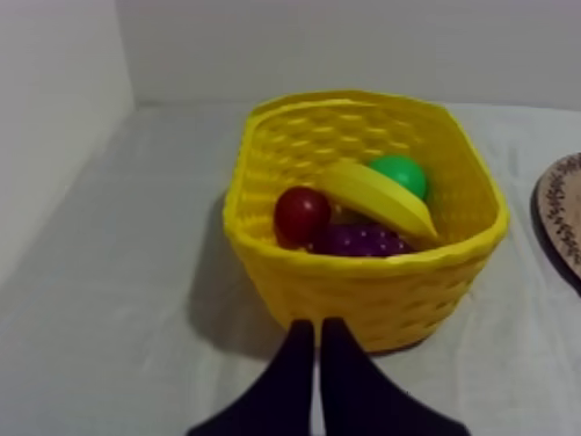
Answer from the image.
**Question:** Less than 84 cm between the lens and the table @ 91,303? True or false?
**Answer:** True

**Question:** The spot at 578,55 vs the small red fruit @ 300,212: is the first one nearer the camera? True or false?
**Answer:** False

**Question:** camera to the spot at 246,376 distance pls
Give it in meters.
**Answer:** 0.312 m

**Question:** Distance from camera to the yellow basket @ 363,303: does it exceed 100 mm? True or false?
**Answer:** True

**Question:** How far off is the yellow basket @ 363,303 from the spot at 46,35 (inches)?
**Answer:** 19.2 in

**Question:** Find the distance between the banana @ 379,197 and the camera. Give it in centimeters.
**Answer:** 36.8 cm

